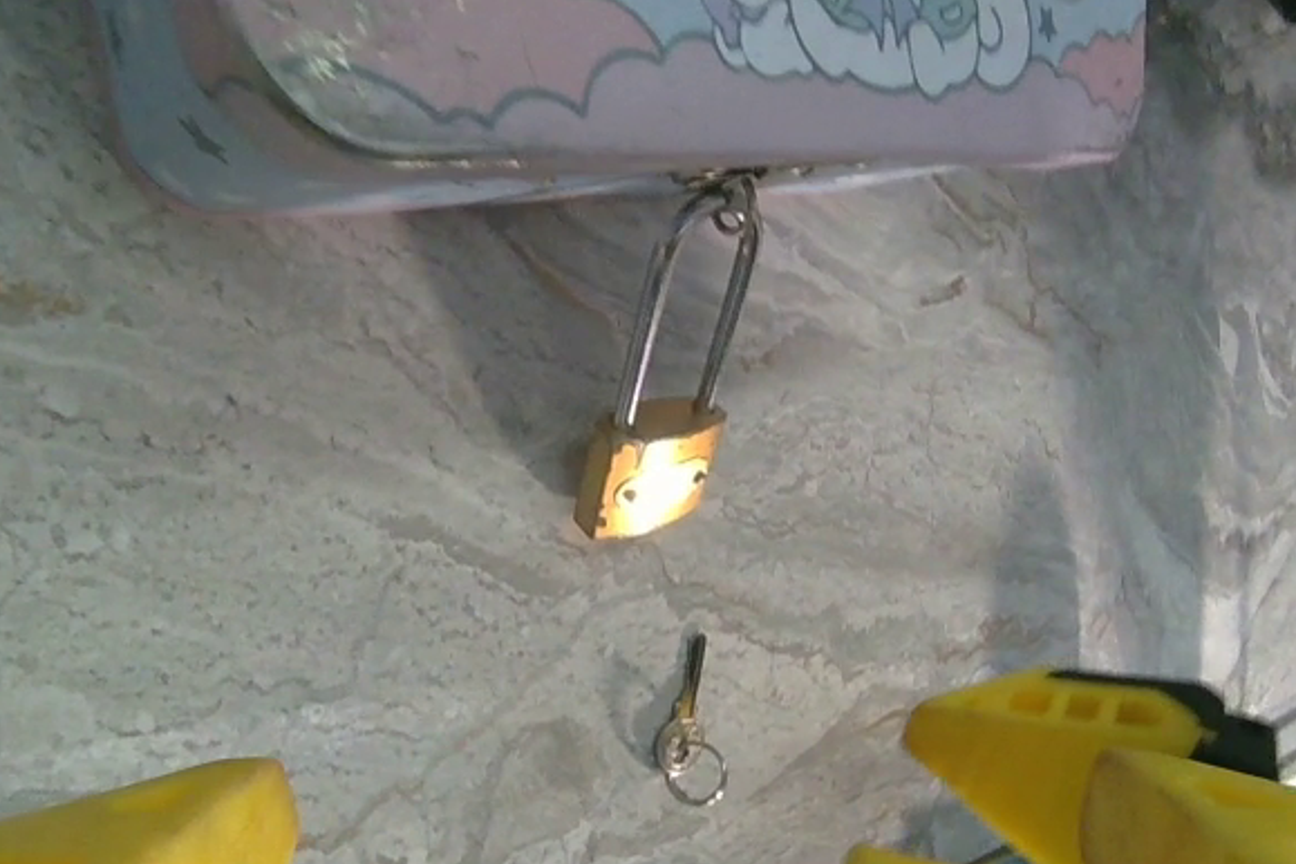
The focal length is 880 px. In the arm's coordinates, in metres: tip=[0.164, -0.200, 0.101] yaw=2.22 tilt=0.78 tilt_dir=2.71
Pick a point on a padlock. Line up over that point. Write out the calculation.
Padlock: at (652, 448)
Going straight down, the gripper lands at: (361, 624)
Gap right in the picture ~ 0.050 m
Gap up in the picture ~ 0.031 m
Picture right, in the arm's axes = (cos(yaw), sin(yaw)) = (cos(2.22), sin(2.22)) = (-0.605, 0.797)
Picture up, in the arm's axes = (-sin(yaw), cos(yaw)) = (-0.797, -0.605)
Move = gap right * picture right + gap up * picture up = 0.050 * (-0.605, 0.797) + 0.031 * (-0.797, -0.605) = (-0.055, 0.021) m
Goal = tip + move = (0.164, -0.200) + (-0.055, 0.021) = (0.109, -0.179) m
Length of the move = sqrt((-0.055)**2 + 0.021**2) = 0.059 m
Lined up before the move (within 0.02 m)? 0.059 >= 0.02, so no
